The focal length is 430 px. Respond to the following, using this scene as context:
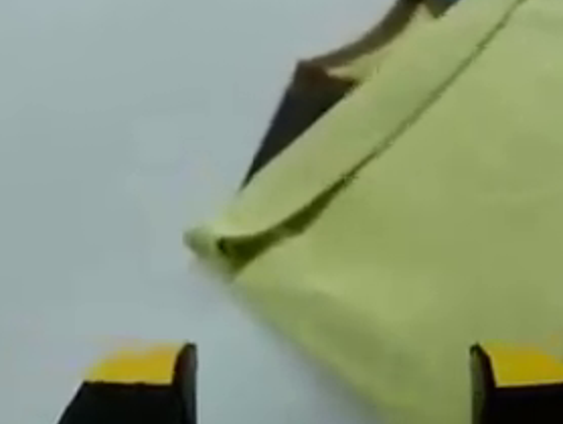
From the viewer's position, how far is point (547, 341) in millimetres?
153

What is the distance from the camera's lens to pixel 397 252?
0.626ft

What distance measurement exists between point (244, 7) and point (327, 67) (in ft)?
0.343

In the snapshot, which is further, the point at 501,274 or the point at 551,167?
the point at 551,167

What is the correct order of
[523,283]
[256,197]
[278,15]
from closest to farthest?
[523,283], [256,197], [278,15]

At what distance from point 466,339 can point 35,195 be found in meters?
0.257

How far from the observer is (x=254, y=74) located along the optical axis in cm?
26.8

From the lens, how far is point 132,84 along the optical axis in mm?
281

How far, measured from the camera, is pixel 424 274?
0.182 m

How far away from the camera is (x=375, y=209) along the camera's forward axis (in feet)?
0.670

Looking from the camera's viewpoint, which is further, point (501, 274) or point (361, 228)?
point (361, 228)

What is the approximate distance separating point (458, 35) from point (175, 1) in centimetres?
23.3

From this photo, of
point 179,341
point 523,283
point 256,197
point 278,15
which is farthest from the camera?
point 278,15

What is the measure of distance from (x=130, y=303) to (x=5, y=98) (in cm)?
23.2

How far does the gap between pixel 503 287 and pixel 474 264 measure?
0.017 meters

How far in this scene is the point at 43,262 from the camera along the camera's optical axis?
222 mm

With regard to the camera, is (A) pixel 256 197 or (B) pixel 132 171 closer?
(A) pixel 256 197

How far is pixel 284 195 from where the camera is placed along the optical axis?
0.695 feet

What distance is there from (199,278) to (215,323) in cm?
2.4

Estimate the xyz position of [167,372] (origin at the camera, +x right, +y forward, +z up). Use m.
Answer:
(-0.028, 0.095, -0.038)

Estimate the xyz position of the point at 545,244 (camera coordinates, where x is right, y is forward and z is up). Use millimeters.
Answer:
(125, 177, -18)

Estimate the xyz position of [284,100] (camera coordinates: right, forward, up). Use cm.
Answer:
(0.1, 24.9, 6.6)

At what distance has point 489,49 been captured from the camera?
0.248m
